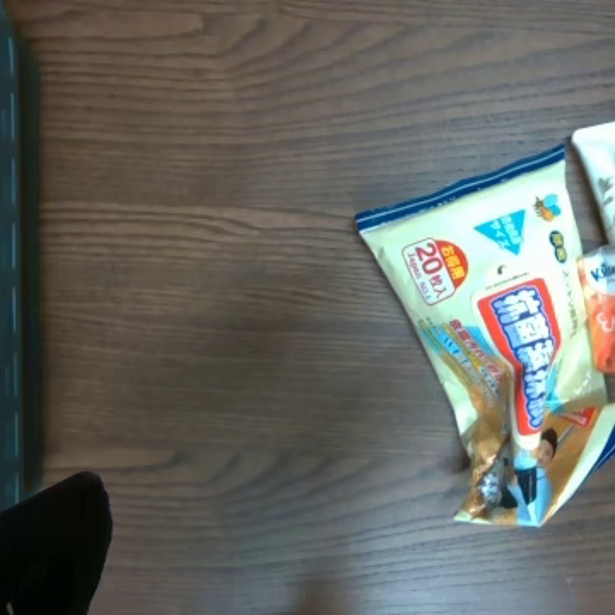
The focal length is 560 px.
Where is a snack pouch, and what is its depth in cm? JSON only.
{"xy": [477, 245], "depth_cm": 32.5}
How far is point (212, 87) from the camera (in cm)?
35.5
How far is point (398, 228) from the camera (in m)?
0.332
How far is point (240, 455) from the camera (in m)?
0.367
